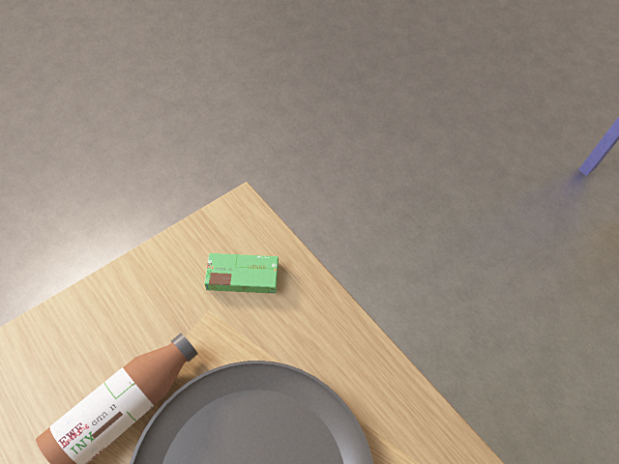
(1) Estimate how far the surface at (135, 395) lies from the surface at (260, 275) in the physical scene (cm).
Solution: 18.9 centimeters
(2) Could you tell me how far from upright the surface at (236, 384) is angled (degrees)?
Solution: 63 degrees
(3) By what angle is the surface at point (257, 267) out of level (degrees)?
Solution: 0 degrees
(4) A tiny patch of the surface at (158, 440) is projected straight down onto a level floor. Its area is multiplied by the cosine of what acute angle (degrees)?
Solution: 31 degrees
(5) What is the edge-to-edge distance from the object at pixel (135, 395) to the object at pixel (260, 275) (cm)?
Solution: 6.8 centimeters
